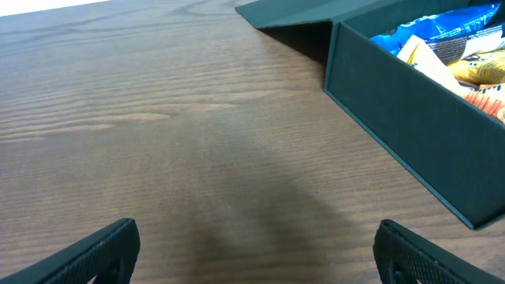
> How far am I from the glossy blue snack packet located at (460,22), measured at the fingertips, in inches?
Distance is 12.7 inches.
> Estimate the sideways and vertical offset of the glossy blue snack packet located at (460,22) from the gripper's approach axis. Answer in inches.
It's 8.6 inches to the right and 2.7 inches up in the gripper's frame.
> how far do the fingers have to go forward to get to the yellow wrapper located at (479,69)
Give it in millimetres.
180 millimetres along the approach axis.
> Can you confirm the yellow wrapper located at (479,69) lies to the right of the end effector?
Yes
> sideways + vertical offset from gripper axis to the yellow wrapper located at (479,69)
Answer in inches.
The sideways and vertical offset from the gripper's axis to the yellow wrapper located at (479,69) is 8.5 inches to the right and 1.1 inches up.
